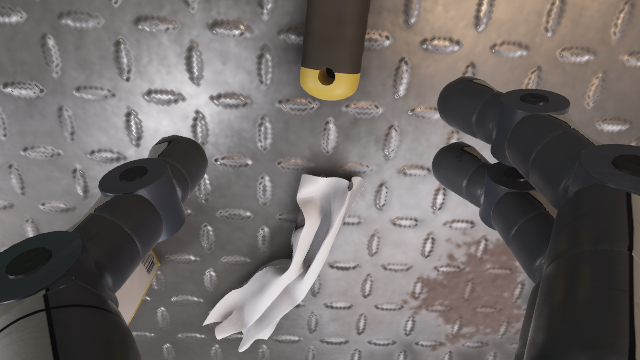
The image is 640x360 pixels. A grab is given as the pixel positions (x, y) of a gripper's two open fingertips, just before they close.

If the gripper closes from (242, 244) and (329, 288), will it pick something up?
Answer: Yes

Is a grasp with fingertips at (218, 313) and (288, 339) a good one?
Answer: No

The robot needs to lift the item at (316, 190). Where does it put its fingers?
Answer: [[253, 248], [321, 281]]

